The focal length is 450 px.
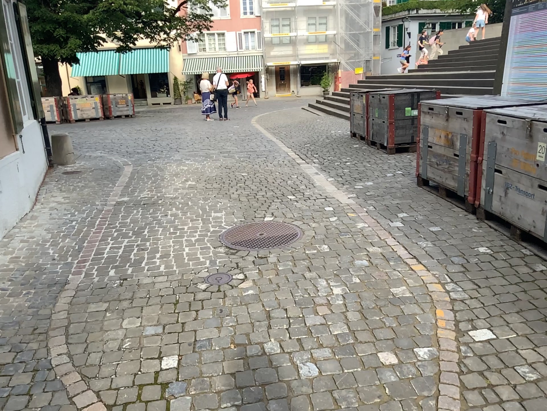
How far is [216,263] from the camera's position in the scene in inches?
133

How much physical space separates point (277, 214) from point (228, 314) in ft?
6.02

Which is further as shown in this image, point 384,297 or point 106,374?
point 384,297

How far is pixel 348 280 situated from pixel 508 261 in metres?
1.16

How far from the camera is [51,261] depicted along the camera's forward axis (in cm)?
351

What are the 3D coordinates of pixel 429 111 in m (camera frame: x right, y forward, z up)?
(1.67, 4.73, 0.98)

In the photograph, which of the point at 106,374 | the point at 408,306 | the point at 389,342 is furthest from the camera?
the point at 408,306

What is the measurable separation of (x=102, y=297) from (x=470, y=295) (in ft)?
7.55

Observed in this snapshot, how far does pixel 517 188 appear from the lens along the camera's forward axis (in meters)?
3.42

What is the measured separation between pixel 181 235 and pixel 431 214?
2286mm

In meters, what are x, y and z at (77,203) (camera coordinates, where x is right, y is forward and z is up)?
(-2.09, 4.94, 0.03)

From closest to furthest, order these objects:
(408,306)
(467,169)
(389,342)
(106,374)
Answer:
(106,374) → (389,342) → (408,306) → (467,169)

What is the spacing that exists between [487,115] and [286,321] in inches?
99.1

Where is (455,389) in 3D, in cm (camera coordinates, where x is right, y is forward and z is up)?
(82, 201, -81)

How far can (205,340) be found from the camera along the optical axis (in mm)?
2447

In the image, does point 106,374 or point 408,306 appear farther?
point 408,306

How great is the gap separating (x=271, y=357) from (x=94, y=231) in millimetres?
2496

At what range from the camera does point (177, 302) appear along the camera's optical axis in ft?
9.36

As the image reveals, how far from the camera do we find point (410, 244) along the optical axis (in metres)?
3.55

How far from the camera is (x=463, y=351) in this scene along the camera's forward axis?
2256 millimetres

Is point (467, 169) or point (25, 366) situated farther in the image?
point (467, 169)

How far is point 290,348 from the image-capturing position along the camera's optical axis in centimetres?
234

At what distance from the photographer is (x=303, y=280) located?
3.06m
